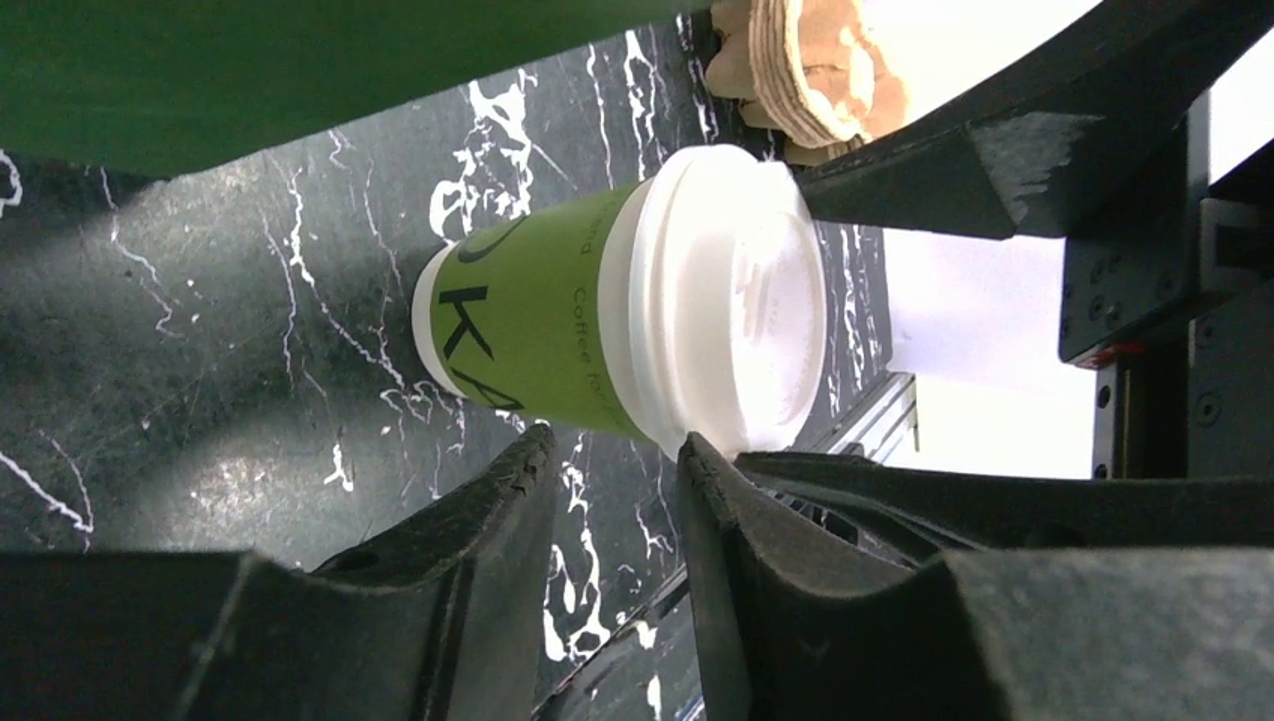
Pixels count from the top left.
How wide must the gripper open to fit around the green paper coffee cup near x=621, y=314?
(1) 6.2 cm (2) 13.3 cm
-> 1
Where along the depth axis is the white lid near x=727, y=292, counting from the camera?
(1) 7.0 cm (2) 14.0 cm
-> 2
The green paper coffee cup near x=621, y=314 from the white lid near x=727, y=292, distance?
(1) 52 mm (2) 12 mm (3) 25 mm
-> 3
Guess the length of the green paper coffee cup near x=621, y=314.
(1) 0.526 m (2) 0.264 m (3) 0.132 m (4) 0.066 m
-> 3
